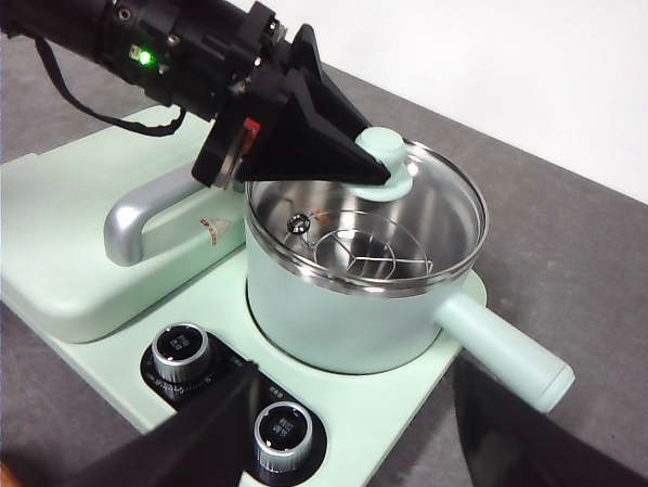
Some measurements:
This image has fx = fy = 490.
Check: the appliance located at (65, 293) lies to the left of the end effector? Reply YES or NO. YES
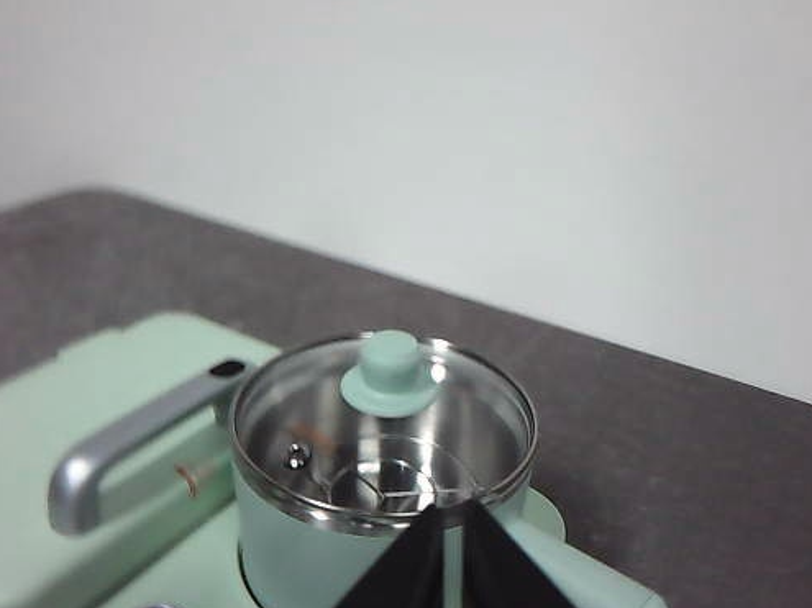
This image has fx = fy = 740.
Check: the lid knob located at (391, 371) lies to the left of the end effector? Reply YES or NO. YES
